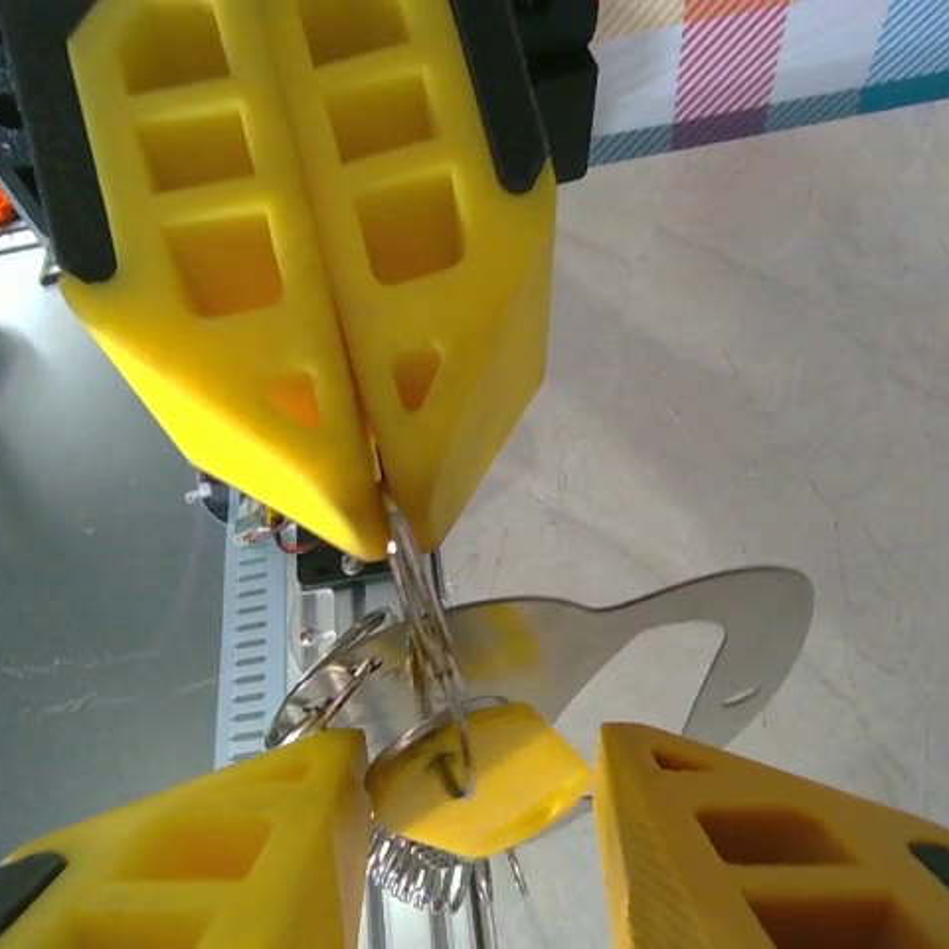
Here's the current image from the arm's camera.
what in-plane offset gets the end effector aligned with the small yellow-headed key at (530, 776) in the wrist cam view
Answer in a sentence.
Answer: Relative to where the gripper currently aims, the small yellow-headed key at (530, 776) lies 0.7 centimetres to the right and 1.1 centimetres down.
Tell me how far into the scene the small yellow-headed key at (530, 776) sits, measured from the camera. Answer in a sentence.
Answer: The distance from the camera to the small yellow-headed key at (530, 776) is 10.6 centimetres.
